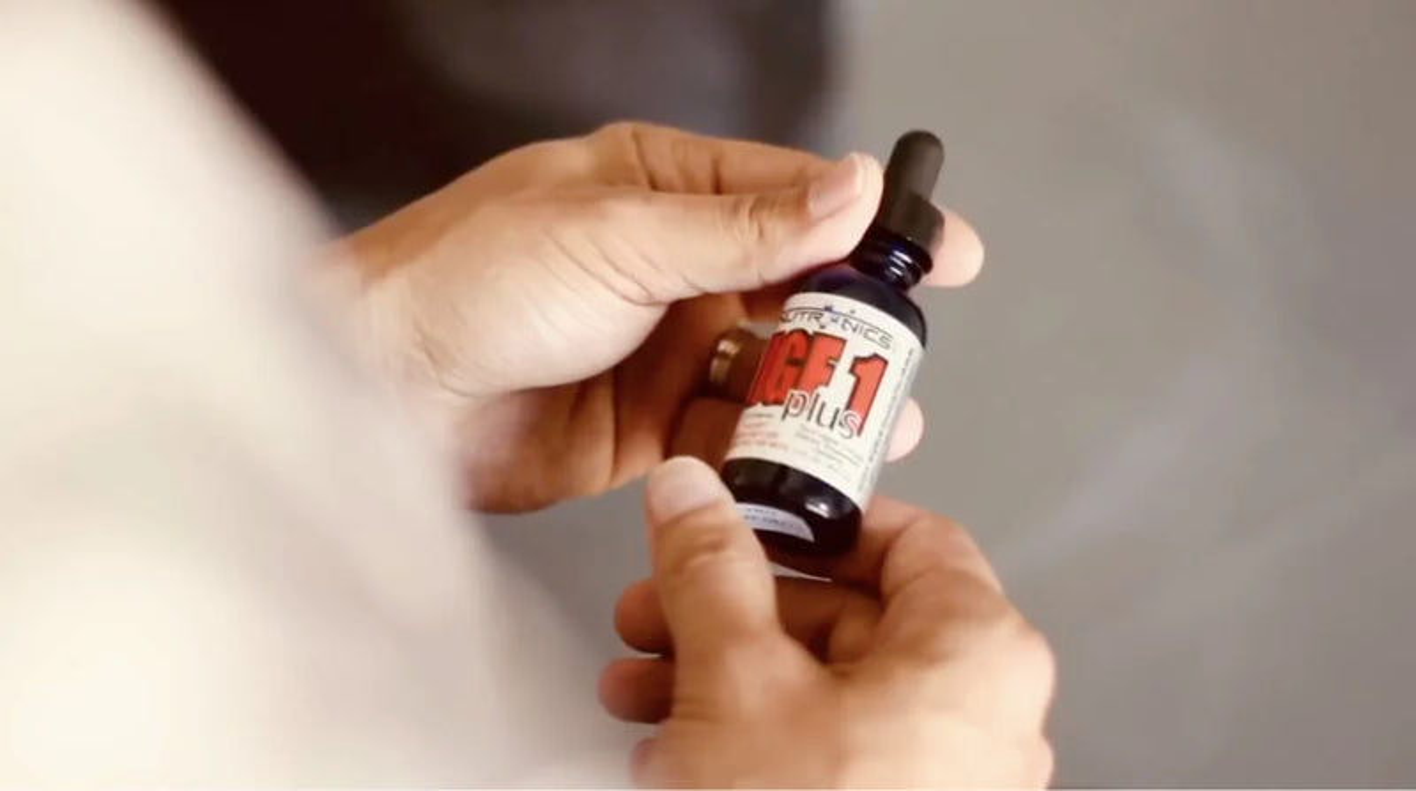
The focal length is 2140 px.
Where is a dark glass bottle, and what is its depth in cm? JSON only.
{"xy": [839, 372], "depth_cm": 48.1}
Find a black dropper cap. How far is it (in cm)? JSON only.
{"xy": [914, 191], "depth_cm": 50.4}
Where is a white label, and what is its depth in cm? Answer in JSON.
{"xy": [829, 391], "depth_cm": 48.0}
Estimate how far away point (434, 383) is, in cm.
55.5
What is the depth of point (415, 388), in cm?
55.3
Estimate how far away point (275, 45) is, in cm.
74.5
